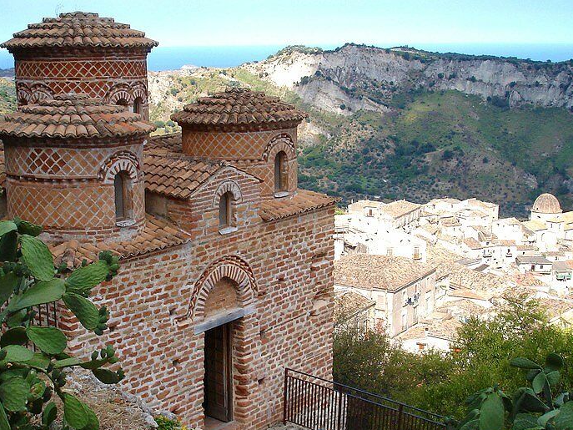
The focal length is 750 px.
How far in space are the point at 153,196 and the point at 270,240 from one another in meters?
2.06

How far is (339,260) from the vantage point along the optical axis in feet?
162

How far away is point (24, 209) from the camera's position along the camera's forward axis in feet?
30.2

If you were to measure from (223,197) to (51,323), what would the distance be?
10.2 feet

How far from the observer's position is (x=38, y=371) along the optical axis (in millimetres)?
5627

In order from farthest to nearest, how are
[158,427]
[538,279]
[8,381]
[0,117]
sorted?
1. [538,279]
2. [0,117]
3. [158,427]
4. [8,381]

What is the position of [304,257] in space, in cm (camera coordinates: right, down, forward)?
(28, 69, 1209)

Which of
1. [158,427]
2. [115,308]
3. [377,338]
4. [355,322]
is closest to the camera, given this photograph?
[158,427]

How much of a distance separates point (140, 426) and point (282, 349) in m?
5.01

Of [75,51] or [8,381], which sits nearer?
[8,381]

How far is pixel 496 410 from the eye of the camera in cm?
671

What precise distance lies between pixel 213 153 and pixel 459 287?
141ft

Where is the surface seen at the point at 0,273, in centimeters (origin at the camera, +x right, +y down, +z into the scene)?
(-202, 41, 516)

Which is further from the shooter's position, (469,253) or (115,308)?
(469,253)

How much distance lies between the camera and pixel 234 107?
11555mm

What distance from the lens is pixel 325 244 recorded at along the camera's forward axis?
12505mm

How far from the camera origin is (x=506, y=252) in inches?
2706

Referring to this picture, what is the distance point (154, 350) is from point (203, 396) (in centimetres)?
198

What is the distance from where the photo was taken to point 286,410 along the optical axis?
11.9m

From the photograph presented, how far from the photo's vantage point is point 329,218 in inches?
492

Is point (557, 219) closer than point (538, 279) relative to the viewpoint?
No

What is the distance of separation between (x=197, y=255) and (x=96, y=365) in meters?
4.24

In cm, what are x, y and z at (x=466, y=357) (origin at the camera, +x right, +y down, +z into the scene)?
(433, 344, 1823)
